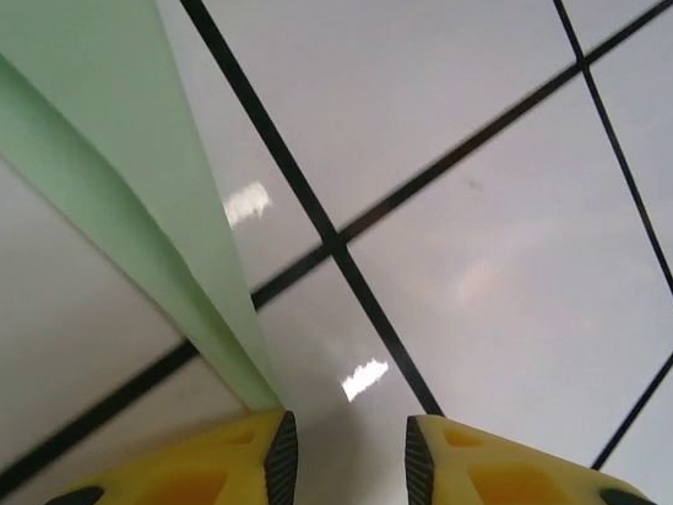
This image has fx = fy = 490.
> Could you estimate how far the surface at (x=373, y=320) is from the camera? A rough figure will do.
Depth: 11 centimeters.
> camera to the surface at (x=535, y=276) distance pls
A rough figure will do.
The camera is 13 centimeters from the surface at (x=535, y=276).
> What depth does the camera see the surface at (x=201, y=59) at? A rough figure will do.
The depth is 9 centimeters.
> depth of the surface at (x=370, y=76)
A rough figure will do.
Somewhere near 11 centimeters.
> Camera-to-surface at (x=96, y=222) range? A rough figure will do.
Roughly 8 centimeters from the viewpoint.
> how far away is the surface at (x=136, y=433) from the camera in this shot
A rough figure will do.
About 8 centimeters.
> The surface at (x=329, y=20) is how far from the camera? A rough figure will do.
10 centimeters from the camera.
